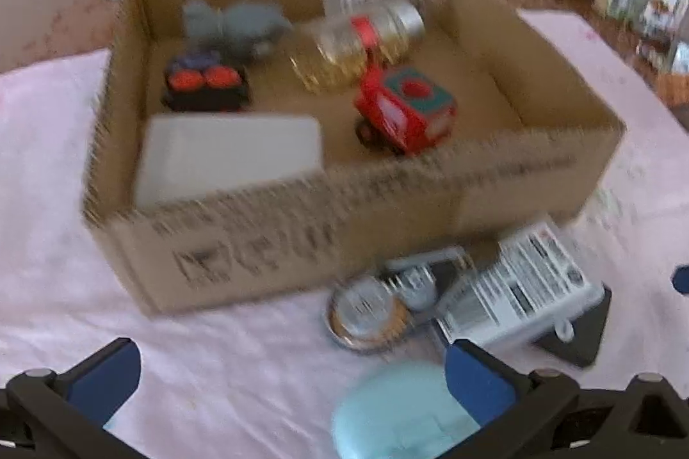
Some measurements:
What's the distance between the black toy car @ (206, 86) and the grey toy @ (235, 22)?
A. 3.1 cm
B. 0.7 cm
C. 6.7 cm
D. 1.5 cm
C.
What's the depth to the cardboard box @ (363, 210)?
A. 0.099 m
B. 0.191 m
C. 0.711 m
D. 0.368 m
B.
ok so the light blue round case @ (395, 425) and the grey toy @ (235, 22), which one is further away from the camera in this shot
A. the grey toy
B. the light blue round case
A.
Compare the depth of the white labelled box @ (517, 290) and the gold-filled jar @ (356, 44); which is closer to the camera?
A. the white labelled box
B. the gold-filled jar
A.
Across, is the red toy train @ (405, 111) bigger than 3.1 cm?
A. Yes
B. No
A.
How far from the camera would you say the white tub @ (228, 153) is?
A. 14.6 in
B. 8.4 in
B.
